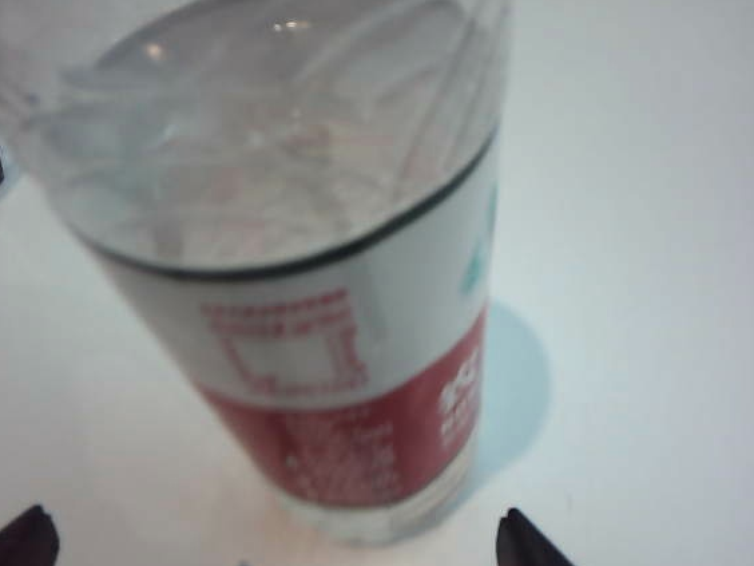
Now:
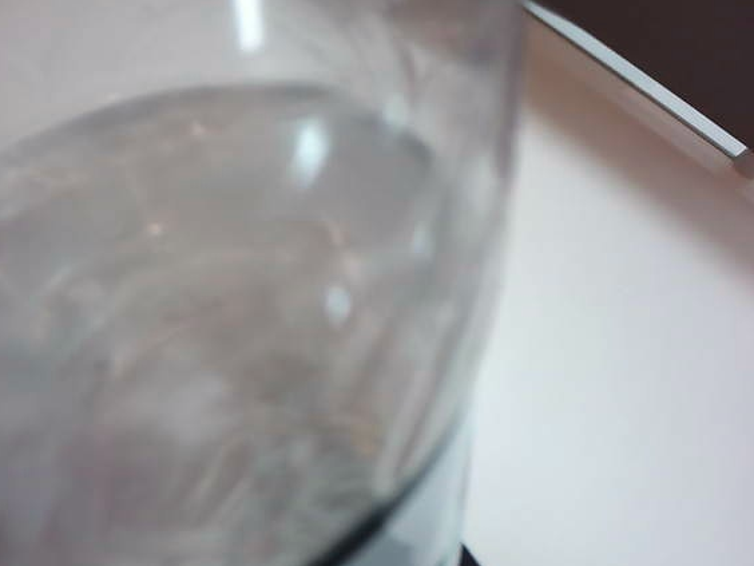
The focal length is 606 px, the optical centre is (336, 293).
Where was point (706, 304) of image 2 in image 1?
out of view
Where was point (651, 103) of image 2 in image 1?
out of view
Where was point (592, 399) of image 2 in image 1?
out of view
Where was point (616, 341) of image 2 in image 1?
out of view
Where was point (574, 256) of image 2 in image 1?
out of view
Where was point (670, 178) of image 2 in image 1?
out of view
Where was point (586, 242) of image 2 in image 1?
out of view
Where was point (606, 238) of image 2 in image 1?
out of view
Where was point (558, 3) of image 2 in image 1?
out of view
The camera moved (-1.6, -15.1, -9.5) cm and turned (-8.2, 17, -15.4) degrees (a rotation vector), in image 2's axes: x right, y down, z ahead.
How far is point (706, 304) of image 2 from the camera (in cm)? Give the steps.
In image 1: out of view, so can't triangulate
Depth ≈ 43.4 cm
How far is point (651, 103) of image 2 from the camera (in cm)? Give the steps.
In image 1: out of view, so can't triangulate
Depth ≈ 51.8 cm
